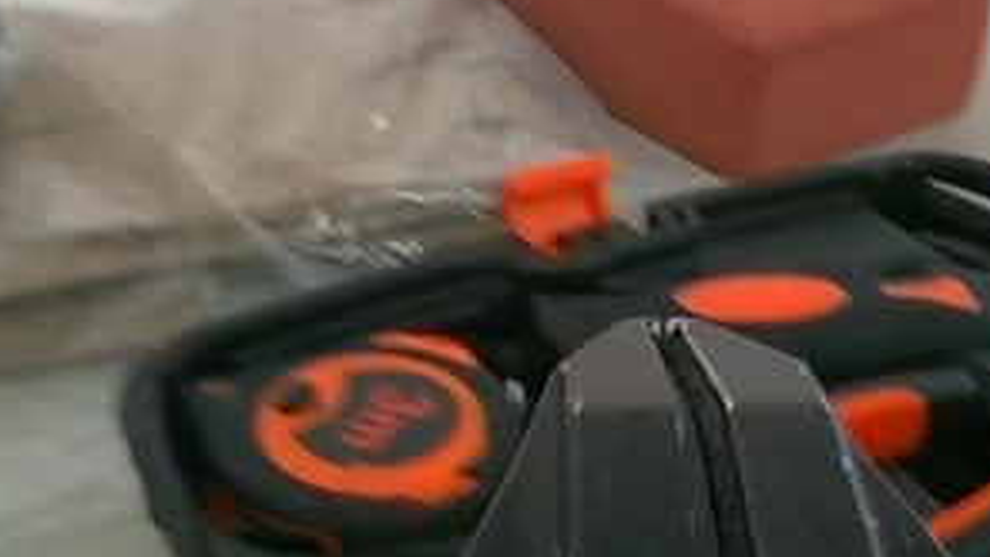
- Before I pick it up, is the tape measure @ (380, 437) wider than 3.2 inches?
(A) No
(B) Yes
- A
